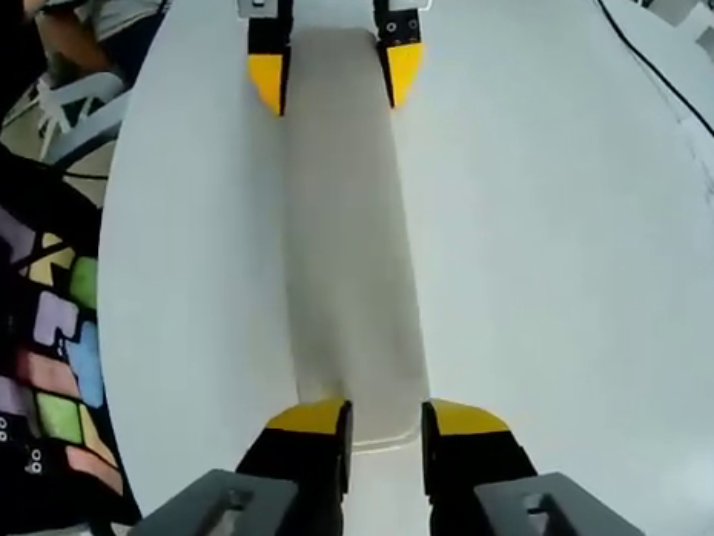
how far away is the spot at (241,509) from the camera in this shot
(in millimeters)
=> 51
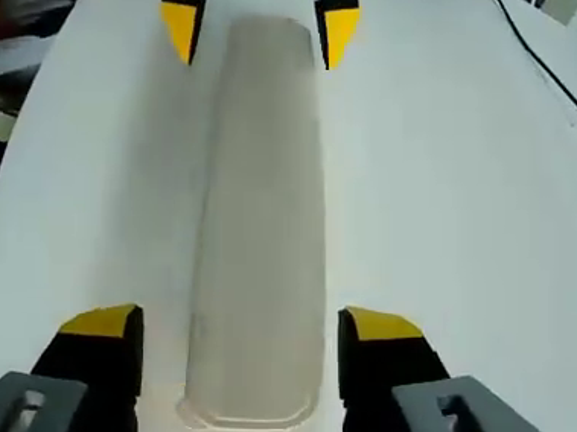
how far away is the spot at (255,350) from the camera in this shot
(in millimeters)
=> 125
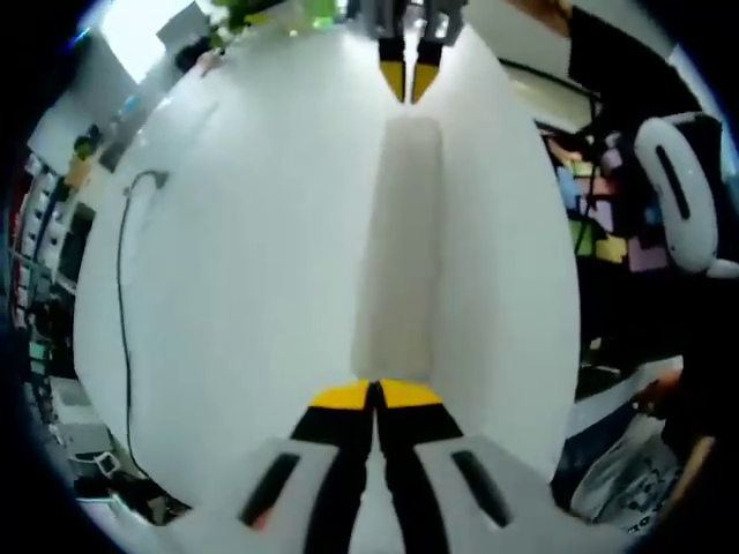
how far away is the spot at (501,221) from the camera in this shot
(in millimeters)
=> 197
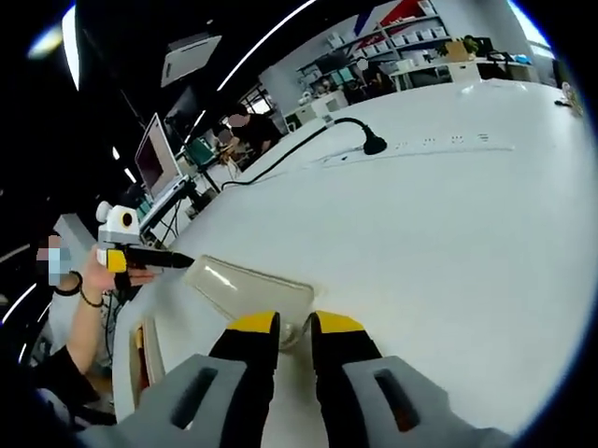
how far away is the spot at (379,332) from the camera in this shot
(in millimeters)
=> 92
